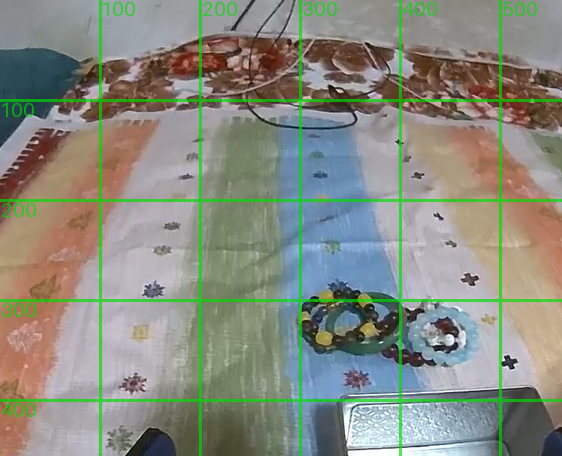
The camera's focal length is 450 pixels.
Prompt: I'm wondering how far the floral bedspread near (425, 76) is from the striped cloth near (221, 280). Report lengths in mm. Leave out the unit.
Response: 753

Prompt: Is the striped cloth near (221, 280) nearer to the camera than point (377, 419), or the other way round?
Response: point (377, 419)

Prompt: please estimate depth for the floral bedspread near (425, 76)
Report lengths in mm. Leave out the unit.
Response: 957

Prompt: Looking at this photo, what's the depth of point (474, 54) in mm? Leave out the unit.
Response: 1038

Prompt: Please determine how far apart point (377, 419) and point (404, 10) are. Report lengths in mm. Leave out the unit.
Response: 1018

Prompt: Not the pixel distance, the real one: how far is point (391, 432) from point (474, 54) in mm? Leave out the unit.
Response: 1057

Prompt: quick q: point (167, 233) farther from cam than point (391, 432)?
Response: Yep.

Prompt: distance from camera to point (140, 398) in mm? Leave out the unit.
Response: 329

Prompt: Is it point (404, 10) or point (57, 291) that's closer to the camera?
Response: point (57, 291)

